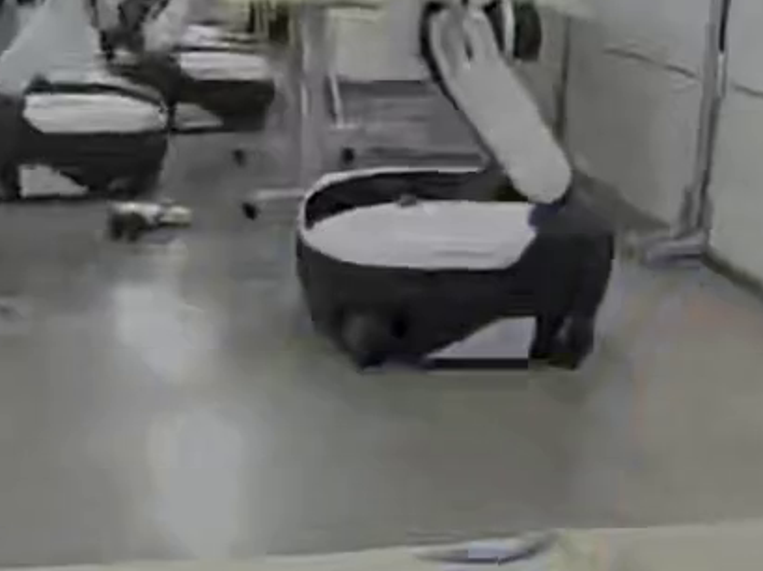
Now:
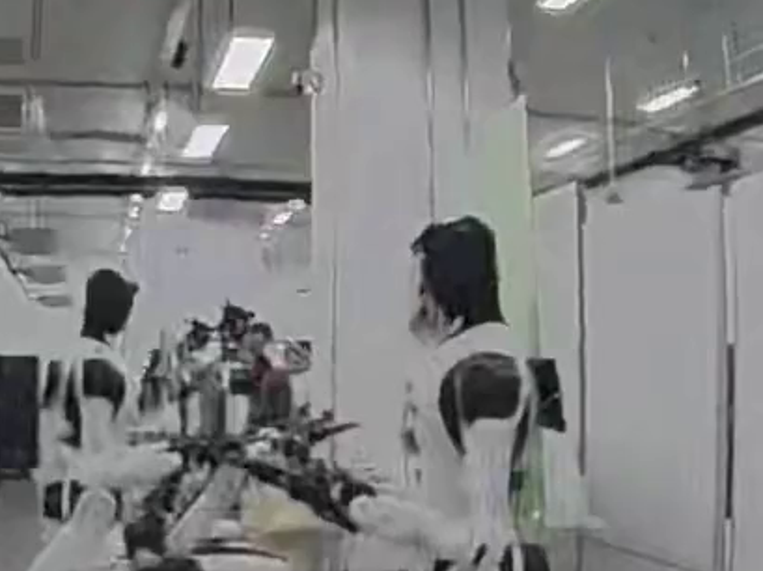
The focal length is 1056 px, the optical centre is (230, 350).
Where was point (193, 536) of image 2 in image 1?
[171, 35]
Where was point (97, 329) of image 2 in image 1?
out of view
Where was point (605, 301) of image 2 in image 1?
out of view
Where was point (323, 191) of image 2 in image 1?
out of view
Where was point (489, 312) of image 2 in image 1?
out of view
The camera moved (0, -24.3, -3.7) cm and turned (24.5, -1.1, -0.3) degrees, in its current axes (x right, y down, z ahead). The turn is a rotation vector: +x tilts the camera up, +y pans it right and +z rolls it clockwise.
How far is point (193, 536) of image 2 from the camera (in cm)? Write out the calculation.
Match in image 1: (171, 35)
Lens distortion: too large to triangulate
Estimated depth ≈ 492.6 cm
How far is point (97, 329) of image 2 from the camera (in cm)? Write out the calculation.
Match in image 1: out of view, so can't triangulate
Estimated depth ≈ 370.4 cm
